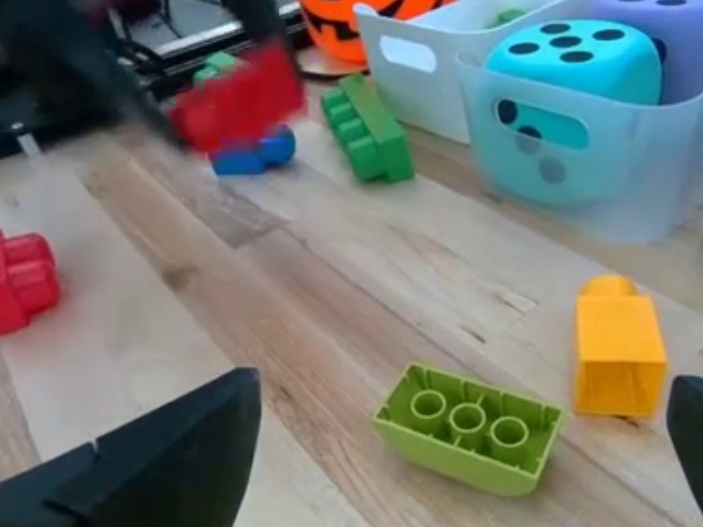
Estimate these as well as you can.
If I crop a thin strip at a time from the left side, which of the purple die at column 672, row 21 or the light green brick at column 470, row 426 stays in the picture longer?
the purple die
In a swap of the purple die at column 672, row 21 and the light green brick at column 470, row 426, is the purple die at column 672, row 21's trip across the image toward the right or left?
left
Suppose the dark green brick at column 371, row 131 and the teal die at column 562, row 74 swapped spots. In the image, which side of the dark green brick at column 371, row 131 would the teal die at column 562, row 74 then be on: left or right?
left
If this photo were rotated 180 degrees, which would then sit nearer the top edge, the light green brick at column 470, row 426 or the dark green brick at column 371, row 131?
the light green brick
If a person has spotted the teal die at column 562, row 74, is looking leftward in the picture the right advice for finding the dark green brick at column 371, row 131?
yes
